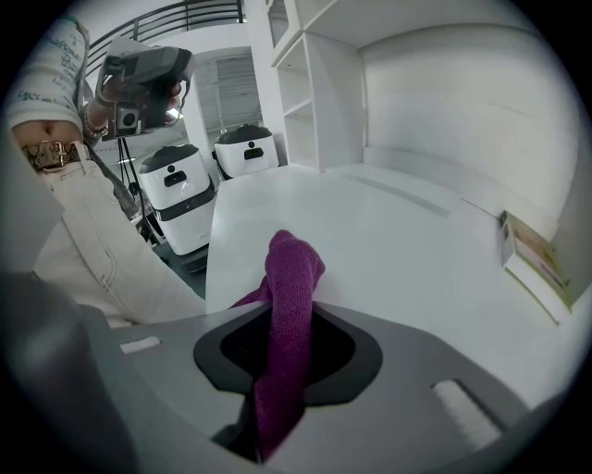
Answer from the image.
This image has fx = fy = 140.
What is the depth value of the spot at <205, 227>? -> 41.6 inches
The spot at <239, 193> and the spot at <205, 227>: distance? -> 34.1 inches
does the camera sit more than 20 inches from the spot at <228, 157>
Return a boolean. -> true
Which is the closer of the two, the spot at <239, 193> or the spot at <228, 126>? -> the spot at <239, 193>
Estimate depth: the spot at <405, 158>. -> 14.1 inches
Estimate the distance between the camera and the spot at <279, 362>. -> 2.5 inches
